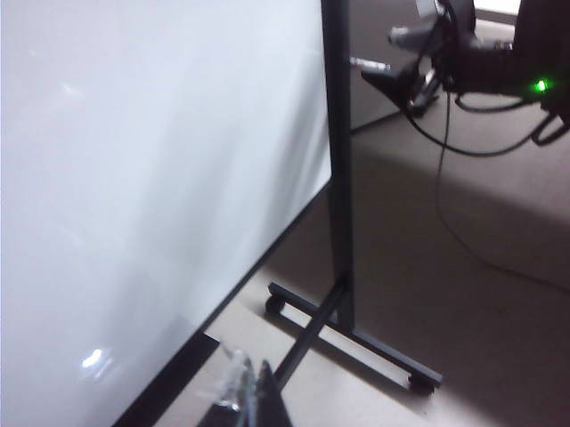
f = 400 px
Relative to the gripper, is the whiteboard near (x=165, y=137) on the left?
yes
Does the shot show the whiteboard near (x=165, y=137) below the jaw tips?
no
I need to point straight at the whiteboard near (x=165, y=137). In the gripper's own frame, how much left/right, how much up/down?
103 mm to the left, 31 mm down
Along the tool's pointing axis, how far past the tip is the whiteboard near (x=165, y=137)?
271 mm
